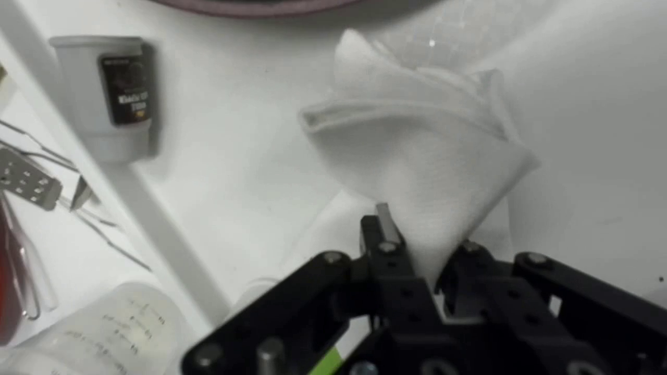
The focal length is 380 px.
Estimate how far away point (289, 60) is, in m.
0.220
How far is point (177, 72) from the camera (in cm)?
23.5
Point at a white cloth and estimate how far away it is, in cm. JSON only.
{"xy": [417, 145], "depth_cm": 14.2}
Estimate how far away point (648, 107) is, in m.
0.186
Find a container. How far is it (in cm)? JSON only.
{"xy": [103, 99], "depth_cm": 21.0}
